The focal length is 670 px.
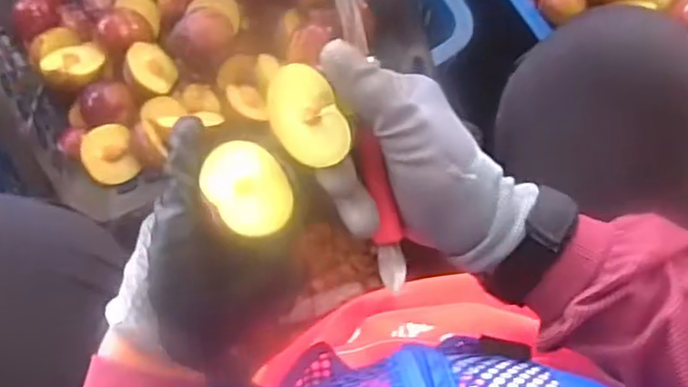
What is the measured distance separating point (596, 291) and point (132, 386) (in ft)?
0.801

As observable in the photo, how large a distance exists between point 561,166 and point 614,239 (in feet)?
0.720

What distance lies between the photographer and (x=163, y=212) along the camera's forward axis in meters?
0.348

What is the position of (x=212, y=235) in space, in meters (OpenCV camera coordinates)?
(-0.069, 0.022, 0.352)

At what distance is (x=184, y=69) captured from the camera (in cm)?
68.1

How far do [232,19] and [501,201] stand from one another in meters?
0.433

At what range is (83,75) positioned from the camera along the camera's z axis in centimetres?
62.4

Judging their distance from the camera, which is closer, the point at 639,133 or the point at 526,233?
the point at 526,233

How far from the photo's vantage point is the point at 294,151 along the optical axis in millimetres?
349

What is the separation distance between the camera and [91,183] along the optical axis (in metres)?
0.582

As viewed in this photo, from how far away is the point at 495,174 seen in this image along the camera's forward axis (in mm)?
350

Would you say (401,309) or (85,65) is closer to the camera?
(401,309)

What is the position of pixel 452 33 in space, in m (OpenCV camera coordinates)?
(0.109, -0.161, 0.666)

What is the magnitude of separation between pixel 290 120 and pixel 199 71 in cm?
35.8

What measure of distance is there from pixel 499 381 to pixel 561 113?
0.296 m

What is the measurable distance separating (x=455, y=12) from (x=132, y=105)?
32.9 centimetres

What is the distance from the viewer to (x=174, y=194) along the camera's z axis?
350 mm

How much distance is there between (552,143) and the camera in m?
0.553

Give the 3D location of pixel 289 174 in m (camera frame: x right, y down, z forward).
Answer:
(-0.030, -0.010, 0.370)

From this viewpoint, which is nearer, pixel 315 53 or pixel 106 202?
pixel 106 202

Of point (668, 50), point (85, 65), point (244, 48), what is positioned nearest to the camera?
point (668, 50)

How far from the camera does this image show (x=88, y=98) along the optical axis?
618 millimetres

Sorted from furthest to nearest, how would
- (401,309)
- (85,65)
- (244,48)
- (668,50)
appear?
(244,48)
(85,65)
(401,309)
(668,50)
